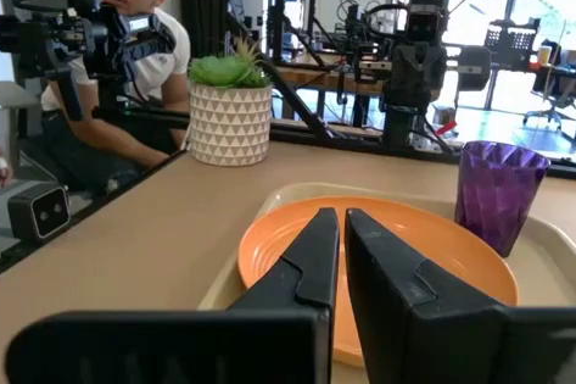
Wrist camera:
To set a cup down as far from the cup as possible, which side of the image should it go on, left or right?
left
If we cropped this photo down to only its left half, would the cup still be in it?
no
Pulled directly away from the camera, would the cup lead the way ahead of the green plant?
no
